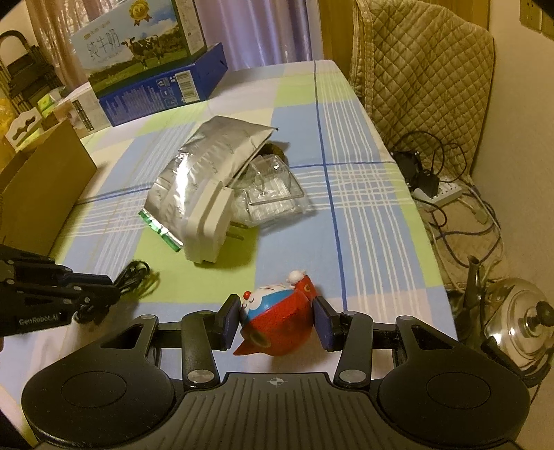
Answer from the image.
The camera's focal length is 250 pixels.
<question>From this vantage point, how far off is the spot at pixel 484,328?</question>
<answer>28.4 centimetres</answer>
<question>From where this photo was taken, how far away is the spot at pixel 415,77?</question>
<answer>48.8 centimetres</answer>
<question>Guess how far the spot at pixel 193,48 is from the lens.</question>
<answer>41.4 centimetres</answer>
